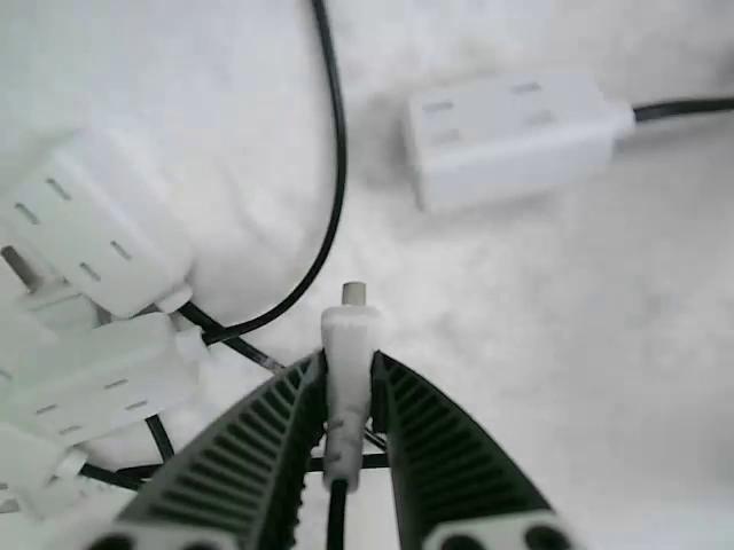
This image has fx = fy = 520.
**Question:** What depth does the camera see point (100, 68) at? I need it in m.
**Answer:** 0.135 m from the camera.

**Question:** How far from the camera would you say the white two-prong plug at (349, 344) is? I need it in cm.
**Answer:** I'd estimate 12.1 cm.

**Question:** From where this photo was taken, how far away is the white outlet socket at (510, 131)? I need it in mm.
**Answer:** About 126 mm from the camera.

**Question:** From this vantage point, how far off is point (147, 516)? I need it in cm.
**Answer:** Approximately 7.7 cm.

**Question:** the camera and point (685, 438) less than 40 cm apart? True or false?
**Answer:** True.

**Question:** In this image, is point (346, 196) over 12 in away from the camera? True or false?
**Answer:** False.

